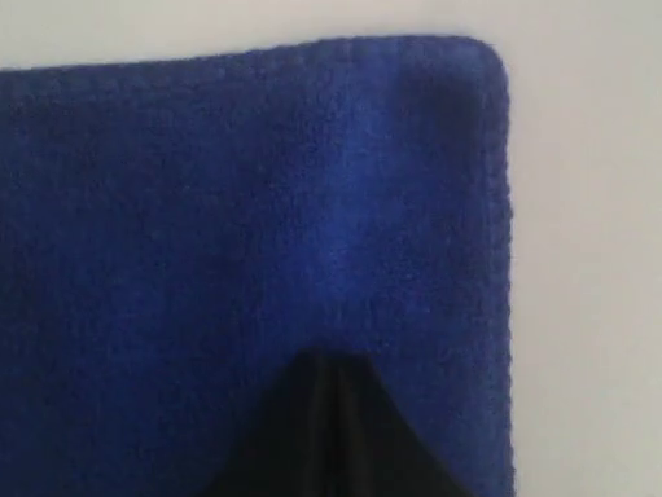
Q: Next, the distance between the spot at (113, 360) and the spot at (105, 297). Give it in mm.
A: 12 mm
Q: what is distance of the spot at (581, 71) to the camera
Give it in mm.
A: 126 mm
Q: is the spot at (113, 360) further away than 50 mm from cam
A: yes
Q: How far into the scene is the spot at (622, 84), counting from the camera? Give it in mm.
A: 127 mm
Q: Straight-line distance, the spot at (622, 84) to the spot at (123, 113)? Give it in mm.
A: 96 mm
